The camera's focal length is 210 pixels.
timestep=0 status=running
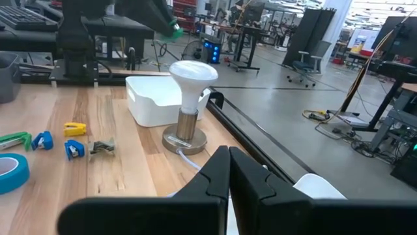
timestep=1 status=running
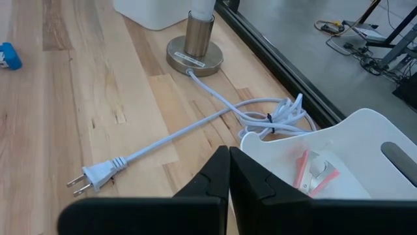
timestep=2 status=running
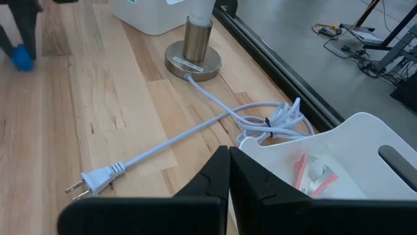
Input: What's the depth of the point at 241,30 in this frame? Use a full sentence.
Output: The distance from the camera to the point at 241,30 is 0.5 meters.
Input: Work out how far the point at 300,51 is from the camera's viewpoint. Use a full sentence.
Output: From where the picture was taken, the point at 300,51 is about 2.4 meters away.
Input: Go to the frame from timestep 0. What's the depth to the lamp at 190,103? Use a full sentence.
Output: Along the camera's viewing axis, the lamp at 190,103 is 0.4 meters out.
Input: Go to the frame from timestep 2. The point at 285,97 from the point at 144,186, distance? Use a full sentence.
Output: As the crow flies, the point at 285,97 to the point at 144,186 is 0.3 meters.
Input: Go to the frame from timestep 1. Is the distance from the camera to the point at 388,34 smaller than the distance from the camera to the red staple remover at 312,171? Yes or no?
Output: no
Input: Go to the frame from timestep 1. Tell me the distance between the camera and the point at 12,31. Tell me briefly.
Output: The depth of the point at 12,31 is 0.3 meters.
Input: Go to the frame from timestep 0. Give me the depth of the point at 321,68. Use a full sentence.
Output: Along the camera's viewing axis, the point at 321,68 is 5.2 meters out.
